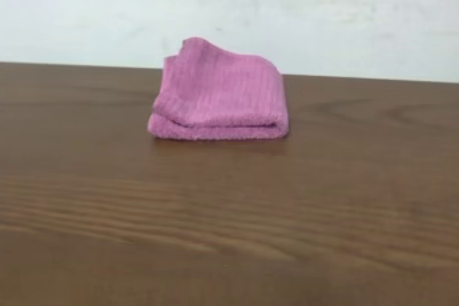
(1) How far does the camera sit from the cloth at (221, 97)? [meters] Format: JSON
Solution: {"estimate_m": 0.48}
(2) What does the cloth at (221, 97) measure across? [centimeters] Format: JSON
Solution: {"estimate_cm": 14}
